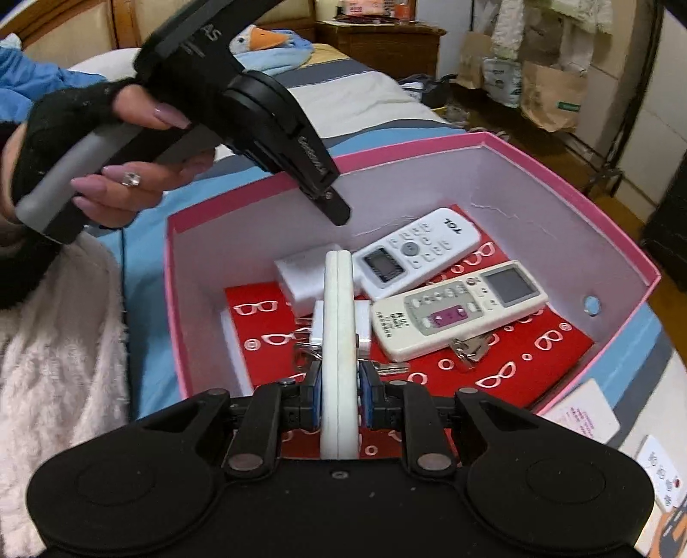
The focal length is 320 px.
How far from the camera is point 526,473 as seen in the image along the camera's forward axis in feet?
0.16

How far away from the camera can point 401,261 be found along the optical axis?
27.5 centimetres

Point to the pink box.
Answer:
(515,150)

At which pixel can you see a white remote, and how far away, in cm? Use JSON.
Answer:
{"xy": [339, 326], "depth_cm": 14.2}

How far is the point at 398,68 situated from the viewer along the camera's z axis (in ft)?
3.10

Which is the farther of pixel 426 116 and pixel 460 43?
pixel 460 43

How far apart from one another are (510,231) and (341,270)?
0.664ft

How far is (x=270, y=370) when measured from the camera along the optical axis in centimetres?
23.0

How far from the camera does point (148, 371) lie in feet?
0.82

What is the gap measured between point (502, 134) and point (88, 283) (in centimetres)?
152.5

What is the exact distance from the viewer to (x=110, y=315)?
0.22m

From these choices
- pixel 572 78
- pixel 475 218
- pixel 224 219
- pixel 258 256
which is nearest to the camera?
pixel 224 219

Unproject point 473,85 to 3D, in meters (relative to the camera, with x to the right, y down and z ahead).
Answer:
(0.655, -1.065, 1.239)

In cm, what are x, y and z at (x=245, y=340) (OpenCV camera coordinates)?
(-7.7, 3.3, 24.4)

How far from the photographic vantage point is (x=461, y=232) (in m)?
0.28

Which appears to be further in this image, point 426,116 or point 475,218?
point 426,116

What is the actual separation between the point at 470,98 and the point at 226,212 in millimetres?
1785

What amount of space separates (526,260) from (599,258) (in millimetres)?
79

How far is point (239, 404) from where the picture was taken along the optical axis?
89 millimetres
